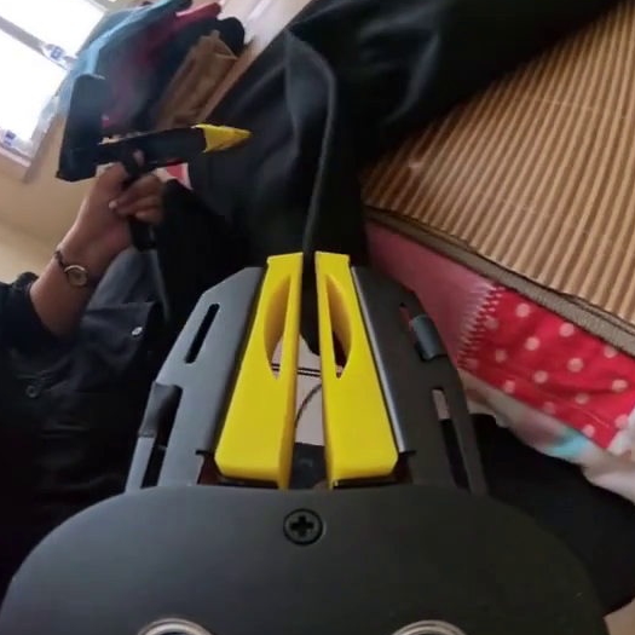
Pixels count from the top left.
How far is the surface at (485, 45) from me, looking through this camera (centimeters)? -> about 18.4 cm
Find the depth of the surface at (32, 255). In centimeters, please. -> about 116.5 cm
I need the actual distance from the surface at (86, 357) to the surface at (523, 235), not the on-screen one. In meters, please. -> about 0.459 m
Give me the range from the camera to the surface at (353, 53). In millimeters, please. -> about 234 mm
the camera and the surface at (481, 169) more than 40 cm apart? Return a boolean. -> false
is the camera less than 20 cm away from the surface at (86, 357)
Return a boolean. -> false
